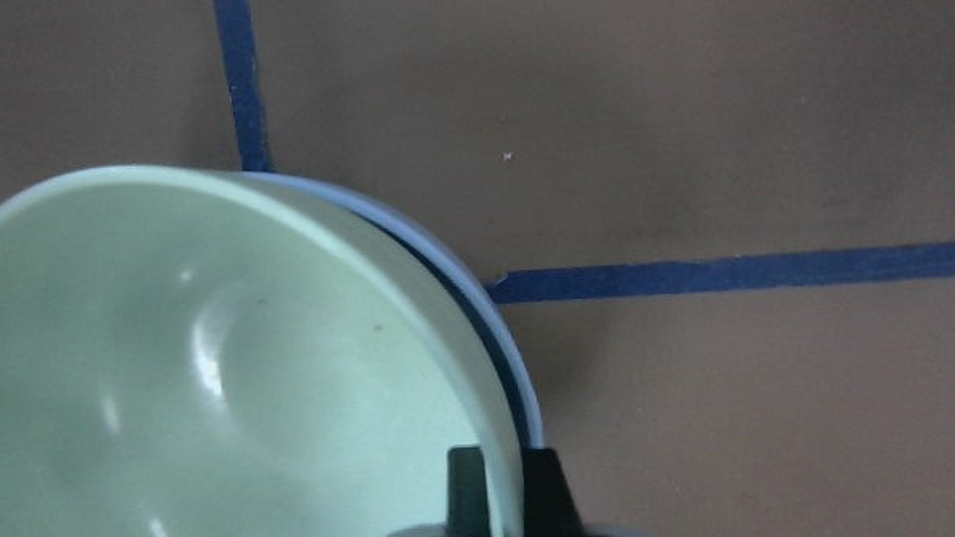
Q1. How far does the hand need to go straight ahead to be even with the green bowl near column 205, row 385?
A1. That'd be 0.052 m.

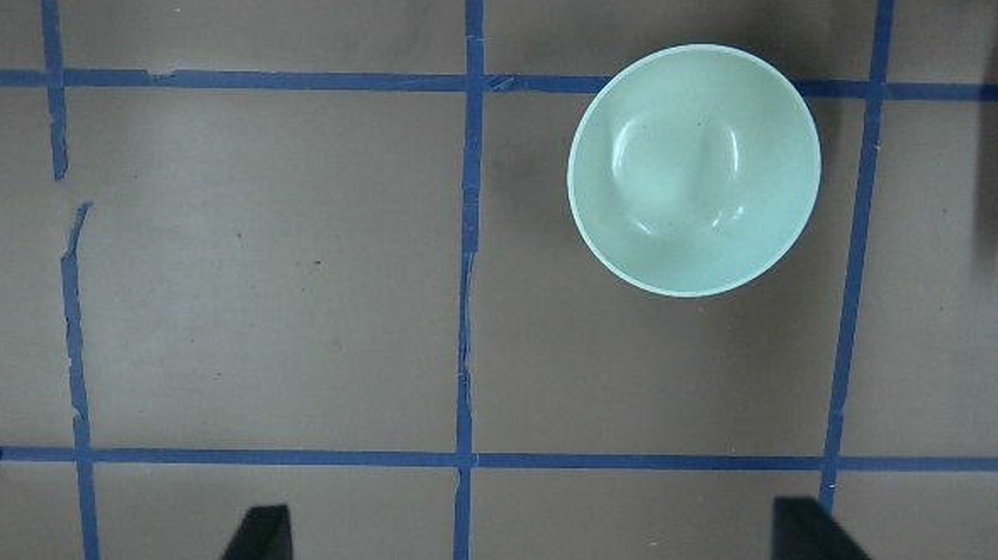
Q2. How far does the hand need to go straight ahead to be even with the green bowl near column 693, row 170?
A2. That'd be 0.320 m.

